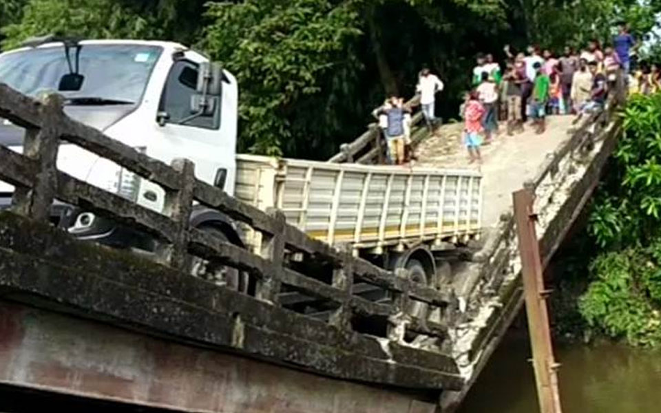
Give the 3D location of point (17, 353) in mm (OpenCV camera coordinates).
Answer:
(-1718, 807, 5258)

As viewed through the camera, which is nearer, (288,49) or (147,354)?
(147,354)

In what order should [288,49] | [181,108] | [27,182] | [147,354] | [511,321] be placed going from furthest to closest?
[288,49], [511,321], [181,108], [147,354], [27,182]

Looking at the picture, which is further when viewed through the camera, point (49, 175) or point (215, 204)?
point (215, 204)

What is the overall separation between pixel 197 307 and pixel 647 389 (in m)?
9.95

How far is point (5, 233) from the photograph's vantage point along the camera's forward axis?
491cm

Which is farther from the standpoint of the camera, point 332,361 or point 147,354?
point 332,361

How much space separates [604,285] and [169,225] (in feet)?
43.2

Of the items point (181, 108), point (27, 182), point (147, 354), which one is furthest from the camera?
point (181, 108)

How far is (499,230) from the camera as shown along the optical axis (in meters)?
11.7

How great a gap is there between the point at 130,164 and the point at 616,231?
539 inches

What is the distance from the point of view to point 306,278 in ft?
24.5

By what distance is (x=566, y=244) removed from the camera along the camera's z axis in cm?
1866

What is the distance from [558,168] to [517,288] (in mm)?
3639

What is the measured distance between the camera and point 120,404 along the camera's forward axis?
628 centimetres

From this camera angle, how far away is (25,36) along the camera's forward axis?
23.1 metres

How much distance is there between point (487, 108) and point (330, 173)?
32.4 feet

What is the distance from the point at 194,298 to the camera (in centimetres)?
618

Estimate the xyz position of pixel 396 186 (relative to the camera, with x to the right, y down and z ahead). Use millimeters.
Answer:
(737, -228, 10734)

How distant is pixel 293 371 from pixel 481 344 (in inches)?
138

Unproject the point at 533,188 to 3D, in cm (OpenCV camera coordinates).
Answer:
(248, -21, 1172)

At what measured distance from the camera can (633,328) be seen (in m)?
17.0

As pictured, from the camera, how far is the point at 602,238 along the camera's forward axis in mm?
17891
